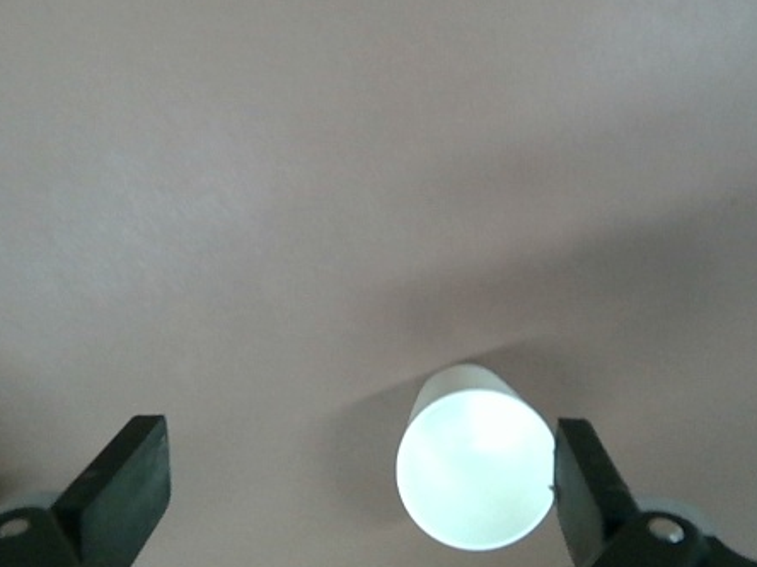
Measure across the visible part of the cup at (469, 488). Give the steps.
Physical size: about 7.7 cm
Edge pixels: (448, 546), (508, 386)
Size in the image = sqrt((508 - 448)^2 + (546 - 386)^2) = 171 px
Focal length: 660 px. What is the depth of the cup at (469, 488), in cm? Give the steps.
Depth = focal length * physical size / size in the image = 660 * 7.7 / 171 = 29.7 cm
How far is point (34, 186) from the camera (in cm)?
38.2
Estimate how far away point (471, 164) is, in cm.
39.0
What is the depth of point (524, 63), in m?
0.389
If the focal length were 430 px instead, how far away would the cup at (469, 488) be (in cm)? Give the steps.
Depth = focal length * physical size / size in the image = 430 * 7.7 / 171 = 19.4 cm
